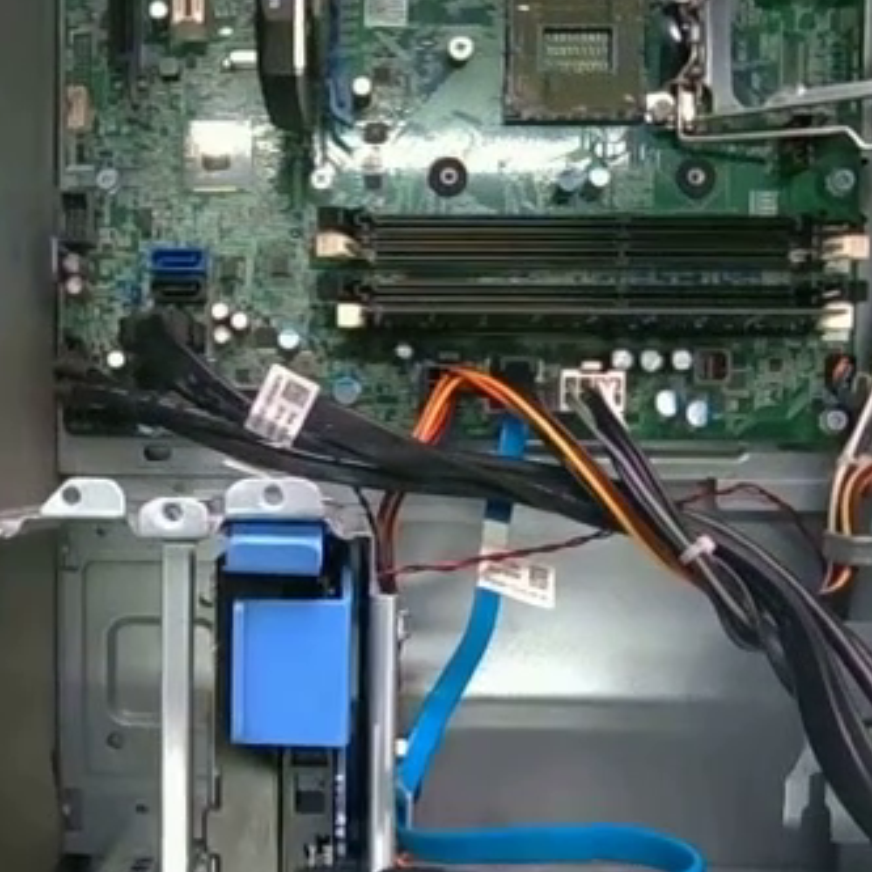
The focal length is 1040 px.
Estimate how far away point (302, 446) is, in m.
0.260
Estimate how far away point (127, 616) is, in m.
0.343
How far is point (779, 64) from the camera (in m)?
0.312
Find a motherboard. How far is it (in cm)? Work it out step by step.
Location: (365, 142)
Endpoints: (62, 150), (864, 161)
Size in pixels = √((864 - 62)² + (161 - 150)²) = 802 px
Physical size ≈ 24.5 cm
Depth = focal length · physical size / size in pixels = 1040 · 24.5 / 802 = 31.8 cm
